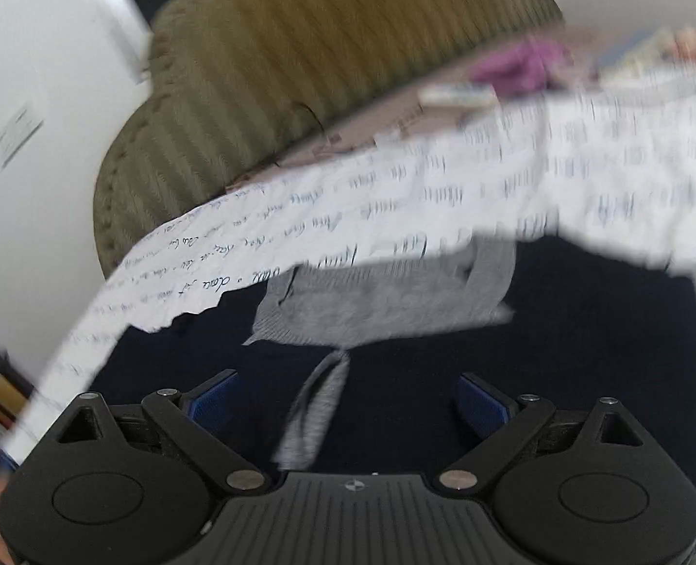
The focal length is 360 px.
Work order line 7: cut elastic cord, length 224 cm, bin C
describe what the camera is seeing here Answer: A dark navy garment with grey trim is spread on a bed covered by a white sheet with blue handwriting-style print. A curved, striped olive-brown headboard is behind it, with a few blurry items near the back. Black gripper parts show along the bottom edge.
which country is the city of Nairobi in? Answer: Kenya
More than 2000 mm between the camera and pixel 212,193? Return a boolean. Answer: false
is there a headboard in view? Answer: Yes, there is.
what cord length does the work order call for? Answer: It calls for 224 cm of elastic cord.
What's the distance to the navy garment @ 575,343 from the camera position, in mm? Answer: 152 mm
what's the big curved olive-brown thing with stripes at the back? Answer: It's the headboard of a bed.
